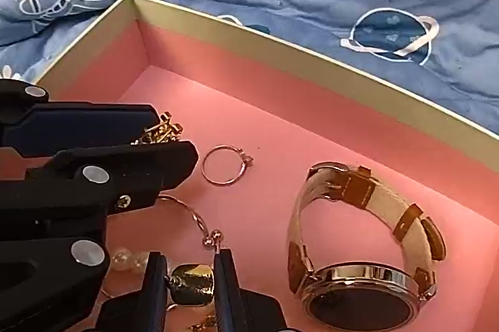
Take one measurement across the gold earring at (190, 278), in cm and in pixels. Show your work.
Actual size ≈ 1.3 cm
Edge pixels: (190, 263), (190, 306)
Apparent size = 306 − 263 = 43 px
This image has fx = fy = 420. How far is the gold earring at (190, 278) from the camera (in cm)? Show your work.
Distance from the camera = focal length × actual size ÷ apparent size = 420 × 1.3 ÷ 43 = 12.7 cm
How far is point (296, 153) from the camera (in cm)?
17.7
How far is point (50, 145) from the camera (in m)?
0.129
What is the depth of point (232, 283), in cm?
10.1
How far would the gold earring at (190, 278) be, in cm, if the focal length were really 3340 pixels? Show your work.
Distance from the camera = focal length × actual size ÷ apparent size = 3340 × 1.3 ÷ 43 = 101.0 cm
